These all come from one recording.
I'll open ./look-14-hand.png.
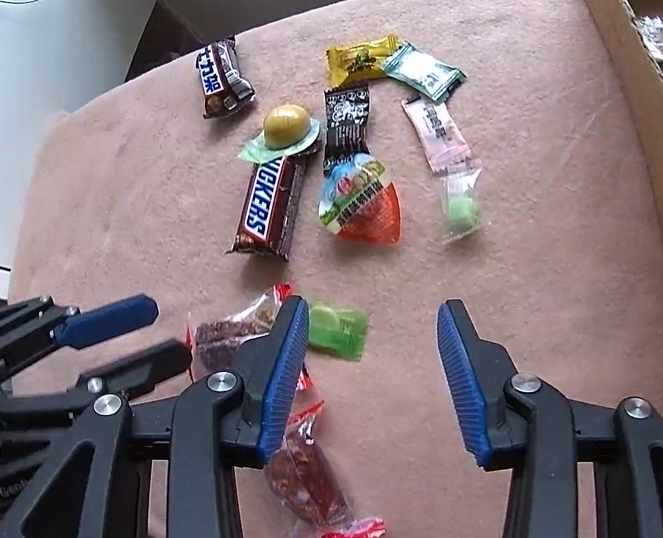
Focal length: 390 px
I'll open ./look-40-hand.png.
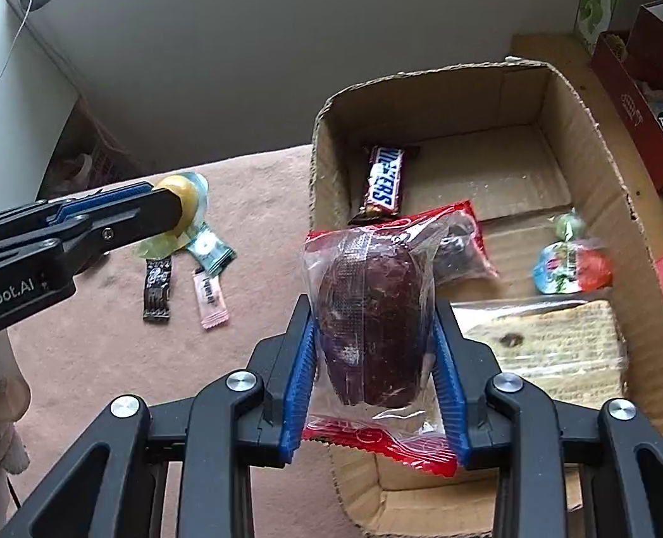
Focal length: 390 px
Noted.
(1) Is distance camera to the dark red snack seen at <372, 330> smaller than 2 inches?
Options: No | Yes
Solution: No
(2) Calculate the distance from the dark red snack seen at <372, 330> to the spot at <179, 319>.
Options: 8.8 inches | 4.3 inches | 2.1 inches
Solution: 8.8 inches
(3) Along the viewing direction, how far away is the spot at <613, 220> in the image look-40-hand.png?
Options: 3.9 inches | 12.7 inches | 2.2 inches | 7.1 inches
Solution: 7.1 inches
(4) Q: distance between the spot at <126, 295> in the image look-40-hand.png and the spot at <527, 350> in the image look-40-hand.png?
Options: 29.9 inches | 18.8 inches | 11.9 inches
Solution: 11.9 inches
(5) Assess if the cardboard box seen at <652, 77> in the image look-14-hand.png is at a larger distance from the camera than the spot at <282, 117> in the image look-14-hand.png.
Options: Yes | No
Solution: No
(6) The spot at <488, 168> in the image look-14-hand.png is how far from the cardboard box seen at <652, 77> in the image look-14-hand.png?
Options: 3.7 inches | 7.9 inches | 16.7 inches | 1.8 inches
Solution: 3.7 inches
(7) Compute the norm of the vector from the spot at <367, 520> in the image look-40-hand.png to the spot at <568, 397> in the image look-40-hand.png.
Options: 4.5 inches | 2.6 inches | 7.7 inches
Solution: 4.5 inches
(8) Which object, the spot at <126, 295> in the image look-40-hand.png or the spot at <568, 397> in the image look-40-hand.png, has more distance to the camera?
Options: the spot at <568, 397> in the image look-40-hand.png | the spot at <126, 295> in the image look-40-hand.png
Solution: the spot at <126, 295> in the image look-40-hand.png
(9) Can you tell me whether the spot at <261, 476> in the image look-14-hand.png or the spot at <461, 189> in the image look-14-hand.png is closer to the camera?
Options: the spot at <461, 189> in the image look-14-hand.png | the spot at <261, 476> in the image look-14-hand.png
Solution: the spot at <461, 189> in the image look-14-hand.png
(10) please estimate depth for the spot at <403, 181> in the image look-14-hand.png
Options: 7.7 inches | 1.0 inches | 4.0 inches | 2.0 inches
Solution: 7.7 inches
